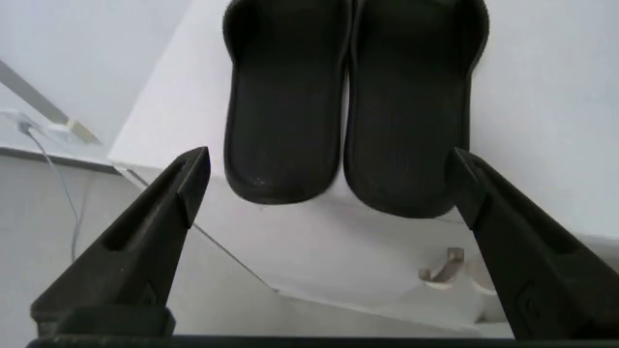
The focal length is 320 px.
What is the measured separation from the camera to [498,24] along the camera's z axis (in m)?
0.28

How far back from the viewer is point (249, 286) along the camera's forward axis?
84.0 cm

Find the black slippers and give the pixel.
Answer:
(290, 107)
